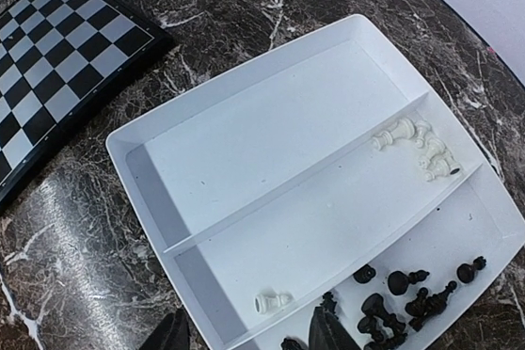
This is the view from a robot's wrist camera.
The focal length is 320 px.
Q1. if the hand moves 34 cm straight ahead, does it still fall short of the white tray at x=258, y=182
A1. no

Q2. how much the gripper must go left-right, up-down and front-back for touching the white pawn at x=404, y=130?
A2. right 13.6 cm / up 0.2 cm / forward 18.7 cm

Q3. Operator question: how far should I jog the arm left/right and up/down to center on the board at x=63, y=50?
A3. left 20.4 cm / up 7.1 cm

Q4. What side-to-side motion aligns the claw with the white tray at x=258, y=182?
A4. right 0.7 cm

